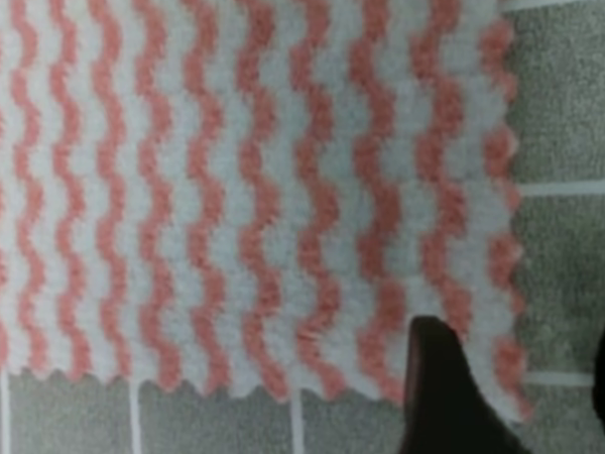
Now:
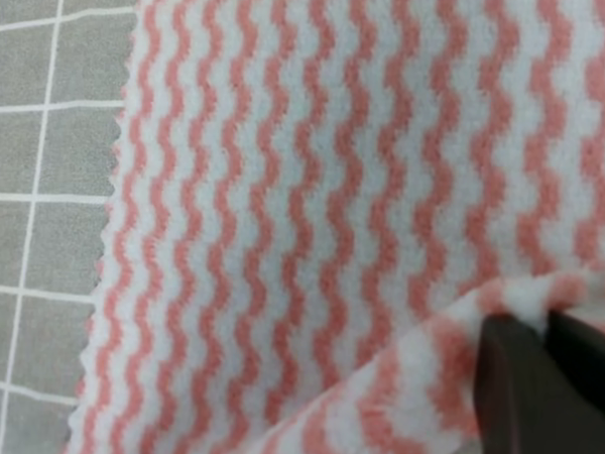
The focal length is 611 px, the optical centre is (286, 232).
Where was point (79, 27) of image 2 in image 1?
out of view
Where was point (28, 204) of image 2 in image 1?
out of view
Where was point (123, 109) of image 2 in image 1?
out of view
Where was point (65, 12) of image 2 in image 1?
out of view
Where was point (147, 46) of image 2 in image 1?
out of view
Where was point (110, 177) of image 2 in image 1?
out of view
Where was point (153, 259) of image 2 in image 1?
out of view
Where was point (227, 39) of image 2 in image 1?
out of view
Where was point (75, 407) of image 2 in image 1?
out of view
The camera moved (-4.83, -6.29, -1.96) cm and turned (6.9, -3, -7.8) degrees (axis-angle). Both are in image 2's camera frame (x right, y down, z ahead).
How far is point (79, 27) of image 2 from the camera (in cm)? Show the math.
In image 1: out of view, so can't triangulate
Estimated depth ≈ 25.7 cm
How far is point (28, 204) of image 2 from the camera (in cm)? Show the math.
In image 1: out of view, so can't triangulate
Estimated depth ≈ 25.6 cm
